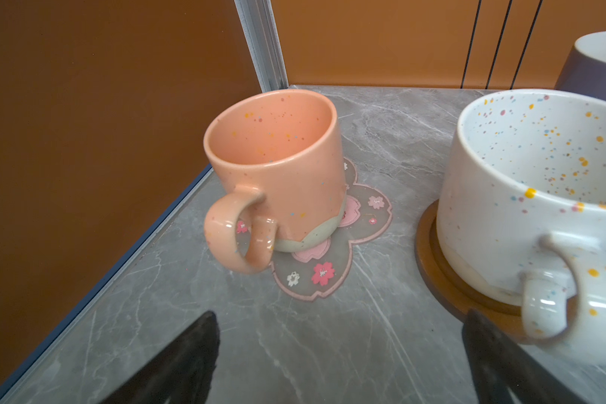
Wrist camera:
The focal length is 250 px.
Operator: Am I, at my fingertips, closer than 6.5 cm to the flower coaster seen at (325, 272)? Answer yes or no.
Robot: No
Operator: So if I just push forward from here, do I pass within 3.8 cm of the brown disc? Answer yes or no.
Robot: No
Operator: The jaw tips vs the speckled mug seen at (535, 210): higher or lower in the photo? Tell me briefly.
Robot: The jaw tips are lower in the photo.
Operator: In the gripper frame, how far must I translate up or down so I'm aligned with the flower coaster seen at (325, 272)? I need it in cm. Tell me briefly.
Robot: You'd move 6 cm down.
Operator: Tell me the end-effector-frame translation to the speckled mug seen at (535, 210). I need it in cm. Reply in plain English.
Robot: Looks like 8 cm to the right, 3 cm up and 2 cm forward.
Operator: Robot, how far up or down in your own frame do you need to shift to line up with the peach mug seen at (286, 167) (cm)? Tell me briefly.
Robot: Target offset 3 cm up.
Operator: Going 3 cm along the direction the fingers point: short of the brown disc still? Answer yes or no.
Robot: Yes
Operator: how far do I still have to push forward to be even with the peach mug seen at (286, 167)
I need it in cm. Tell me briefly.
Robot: 7 cm.
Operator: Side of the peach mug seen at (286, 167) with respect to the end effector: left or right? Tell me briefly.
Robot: Left for the peach mug seen at (286, 167).
